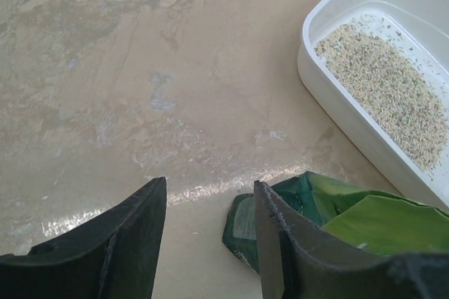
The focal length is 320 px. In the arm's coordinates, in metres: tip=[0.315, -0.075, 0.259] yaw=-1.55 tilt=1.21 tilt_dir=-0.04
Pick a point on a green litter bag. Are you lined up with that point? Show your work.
Green litter bag: at (380, 222)
Going straight down, the gripper lands at: (180, 227)
Gap right in the picture: about 0.098 m
Gap up in the picture: about -0.014 m
Picture right, in the arm's axes = (cos(yaw), sin(yaw)) = (cos(-1.55), sin(-1.55)) = (0.021, -1.000)
Picture up, in the arm's axes = (-sin(yaw), cos(yaw)) = (1.000, 0.021)
Move = gap right * picture right + gap up * picture up = 0.098 * (0.021, -1.000) + (-0.014) * (1.000, 0.021) = (-0.012, -0.098) m
New position = tip + move = (0.315, -0.075) + (-0.012, -0.098) = (0.303, -0.173) m
Length of the move = sqrt((-0.012)^2 + (-0.098)^2) = 0.099 m
Lined up (within 0.02 m)? 0.099 >= 0.02, so no
